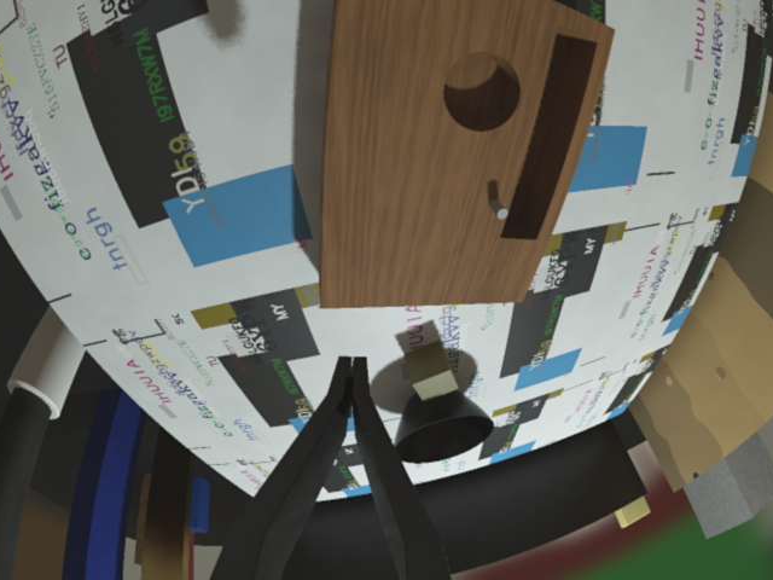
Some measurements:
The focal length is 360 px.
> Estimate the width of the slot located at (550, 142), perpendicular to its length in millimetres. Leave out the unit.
32
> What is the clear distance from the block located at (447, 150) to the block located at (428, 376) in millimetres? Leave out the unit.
85
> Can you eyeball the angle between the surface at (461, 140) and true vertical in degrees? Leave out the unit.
90
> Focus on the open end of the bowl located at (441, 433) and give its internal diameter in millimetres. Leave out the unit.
122
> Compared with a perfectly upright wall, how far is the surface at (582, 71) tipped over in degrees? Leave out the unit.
0
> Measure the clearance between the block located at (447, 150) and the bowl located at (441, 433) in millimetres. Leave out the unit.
143
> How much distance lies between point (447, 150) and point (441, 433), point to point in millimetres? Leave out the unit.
377
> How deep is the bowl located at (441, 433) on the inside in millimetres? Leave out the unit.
54
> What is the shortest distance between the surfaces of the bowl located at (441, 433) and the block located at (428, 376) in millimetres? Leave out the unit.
18
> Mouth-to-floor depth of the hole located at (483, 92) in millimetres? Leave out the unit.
20
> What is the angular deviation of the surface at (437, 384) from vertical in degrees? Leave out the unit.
90
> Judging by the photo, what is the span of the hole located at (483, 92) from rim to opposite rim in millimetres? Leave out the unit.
46
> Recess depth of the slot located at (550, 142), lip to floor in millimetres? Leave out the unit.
32
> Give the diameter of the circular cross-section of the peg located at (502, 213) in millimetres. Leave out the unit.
7
